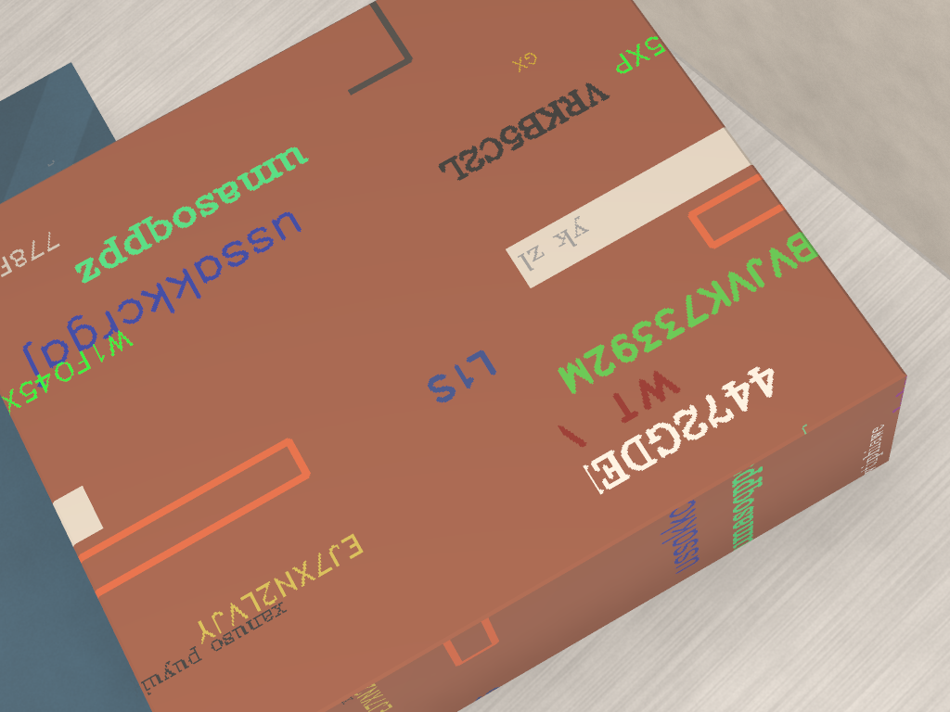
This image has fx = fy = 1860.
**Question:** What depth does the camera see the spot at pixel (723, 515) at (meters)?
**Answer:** 0.471 metres

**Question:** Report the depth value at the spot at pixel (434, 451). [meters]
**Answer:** 0.459 metres

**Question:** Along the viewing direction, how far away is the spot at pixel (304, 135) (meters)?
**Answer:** 0.500 metres

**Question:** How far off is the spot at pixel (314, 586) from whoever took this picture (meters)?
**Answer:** 0.450 metres

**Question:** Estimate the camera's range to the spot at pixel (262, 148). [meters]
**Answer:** 0.500 metres

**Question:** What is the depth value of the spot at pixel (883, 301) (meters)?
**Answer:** 0.528 metres

